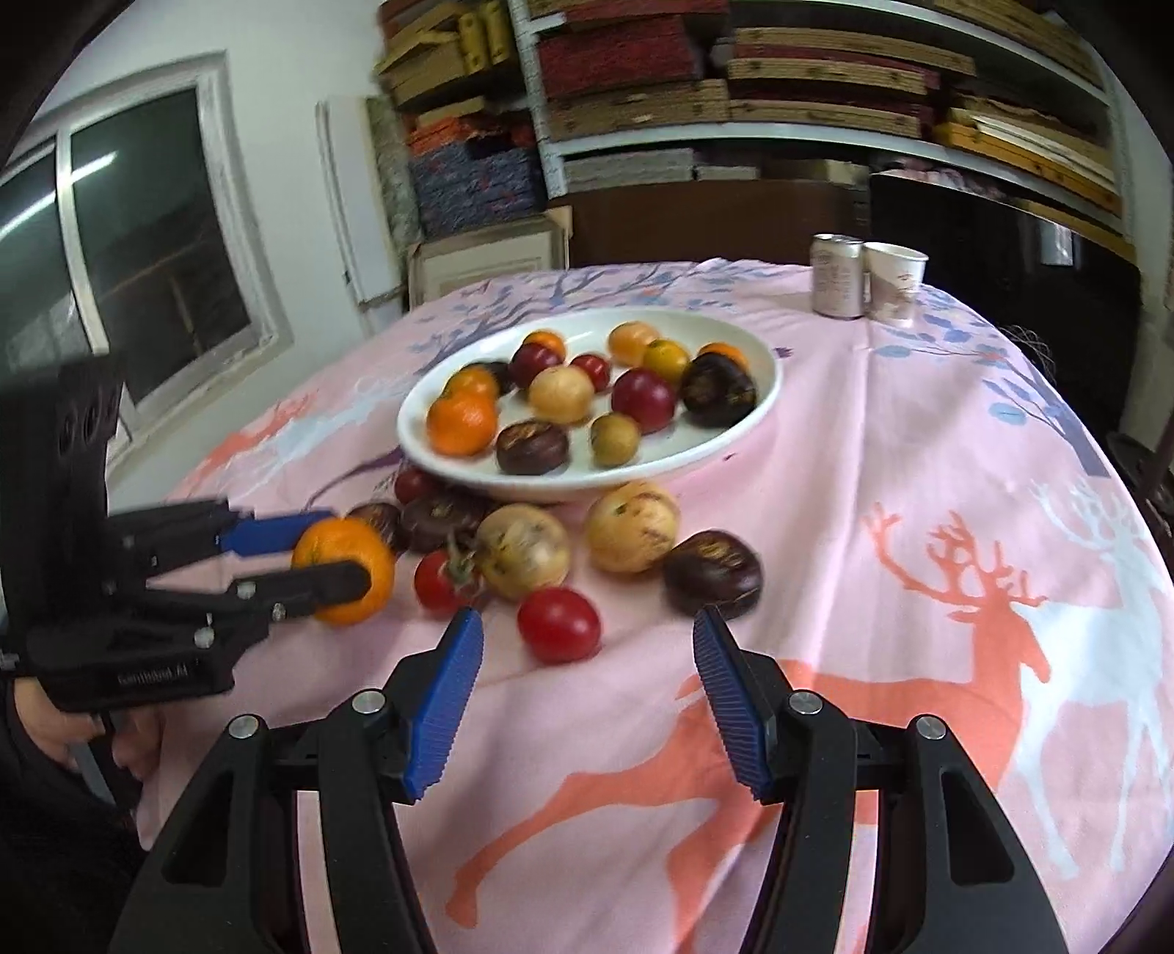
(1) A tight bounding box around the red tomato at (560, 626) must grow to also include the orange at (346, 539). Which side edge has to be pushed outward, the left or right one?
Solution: left
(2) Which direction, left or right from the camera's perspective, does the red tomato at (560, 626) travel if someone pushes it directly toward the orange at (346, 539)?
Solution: left
